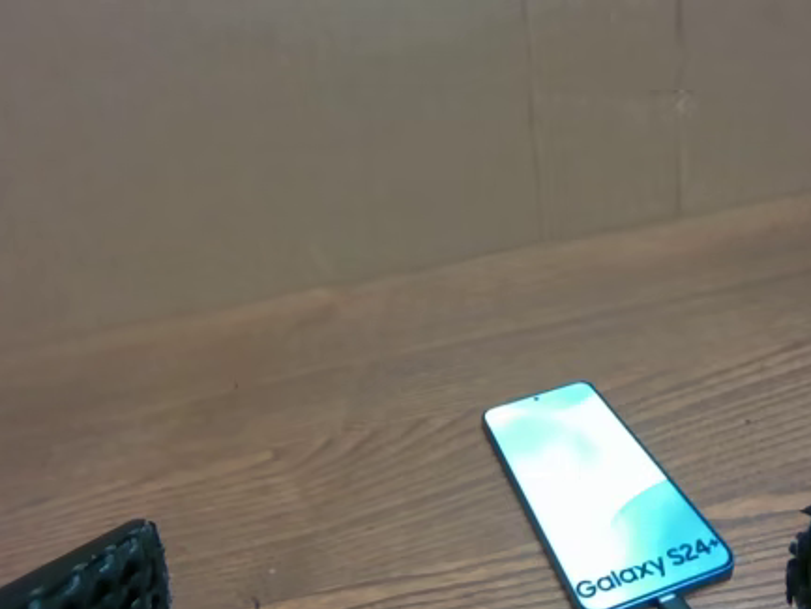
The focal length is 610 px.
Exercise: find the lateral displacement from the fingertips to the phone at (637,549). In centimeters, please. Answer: 8.2 centimeters to the right
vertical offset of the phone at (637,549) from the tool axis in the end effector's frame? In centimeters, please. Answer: 14.1 centimeters down
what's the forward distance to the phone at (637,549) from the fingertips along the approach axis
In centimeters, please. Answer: ~14.0 centimeters
